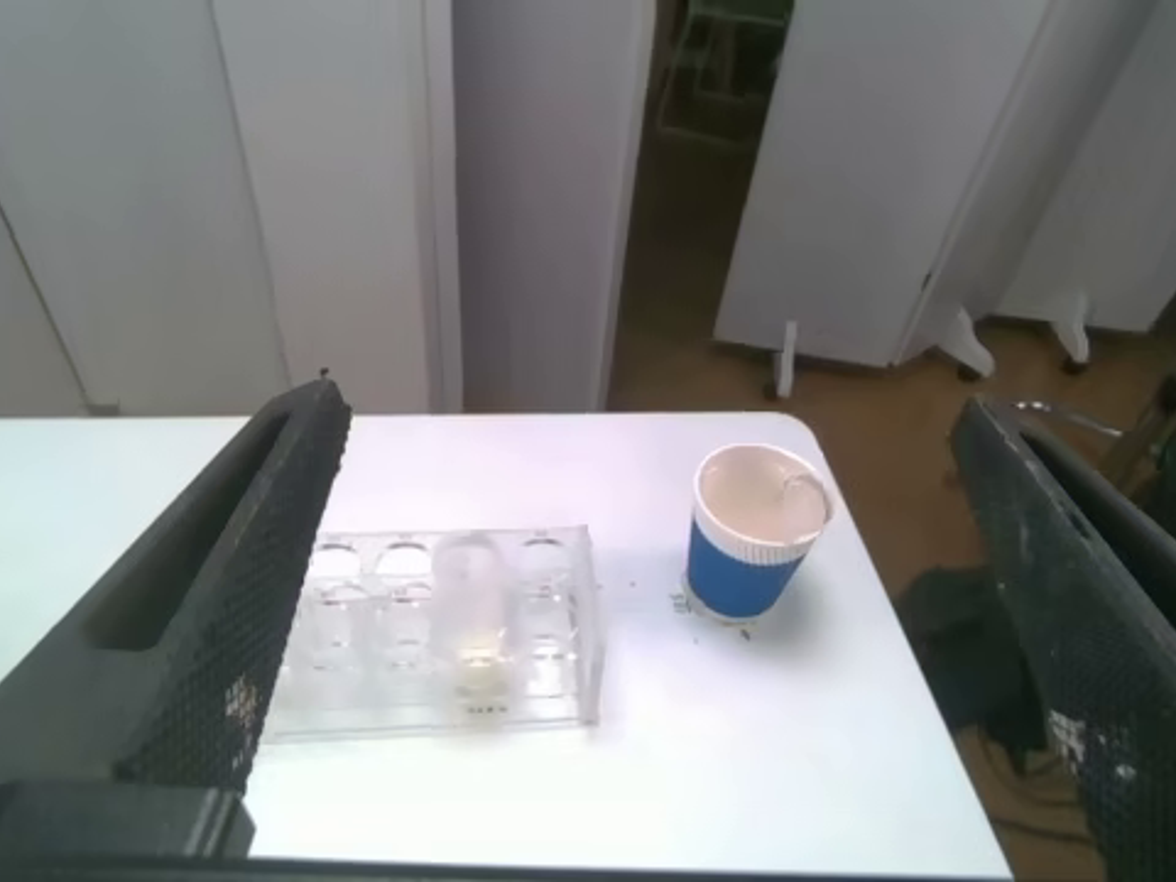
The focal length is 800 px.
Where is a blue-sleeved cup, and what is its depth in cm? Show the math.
Pixel: (765, 503)
Edges: (696, 598), (789, 454)
Size in pixels = √((789 − 696)² + (598 − 454)²) = 171 px
Actual size ≈ 10.2 cm
Depth = focal length × actual size ÷ size in pixels = 800 × 10.2 ÷ 171 = 47.7 cm
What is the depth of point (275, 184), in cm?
117.9
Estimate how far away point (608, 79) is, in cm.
104.9
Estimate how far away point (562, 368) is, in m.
1.414
